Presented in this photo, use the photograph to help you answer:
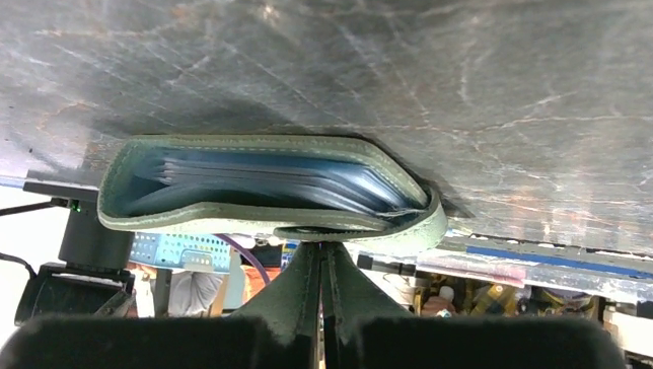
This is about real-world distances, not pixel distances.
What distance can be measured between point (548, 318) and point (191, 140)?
0.290 feet

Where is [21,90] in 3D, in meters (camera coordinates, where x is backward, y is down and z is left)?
(-0.091, -0.020, 0.064)

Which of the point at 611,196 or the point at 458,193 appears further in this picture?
the point at 458,193

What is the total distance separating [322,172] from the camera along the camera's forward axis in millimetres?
97

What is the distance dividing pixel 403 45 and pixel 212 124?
0.06 meters

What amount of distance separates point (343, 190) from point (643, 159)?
2.24 inches

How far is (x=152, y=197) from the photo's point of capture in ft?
0.39

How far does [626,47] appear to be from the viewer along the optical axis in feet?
0.13

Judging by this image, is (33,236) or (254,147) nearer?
(254,147)

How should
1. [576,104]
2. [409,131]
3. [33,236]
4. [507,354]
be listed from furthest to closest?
[33,236]
[409,131]
[576,104]
[507,354]

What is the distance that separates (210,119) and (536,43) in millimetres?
63

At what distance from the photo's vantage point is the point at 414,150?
8.7 cm

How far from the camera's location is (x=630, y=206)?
0.10m

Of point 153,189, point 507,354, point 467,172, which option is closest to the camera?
point 507,354

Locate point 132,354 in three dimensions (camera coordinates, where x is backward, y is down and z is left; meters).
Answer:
(-0.033, 0.013, 0.015)

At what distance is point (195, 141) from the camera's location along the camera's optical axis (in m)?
0.10

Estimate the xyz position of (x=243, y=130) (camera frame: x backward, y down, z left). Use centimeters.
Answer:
(-9.4, -1.2, 1.8)

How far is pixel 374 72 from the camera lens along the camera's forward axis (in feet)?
0.18

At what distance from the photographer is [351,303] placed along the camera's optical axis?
85mm

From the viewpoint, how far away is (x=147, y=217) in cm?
11.7

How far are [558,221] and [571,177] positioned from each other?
5.7cm

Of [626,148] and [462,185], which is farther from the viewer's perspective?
[462,185]
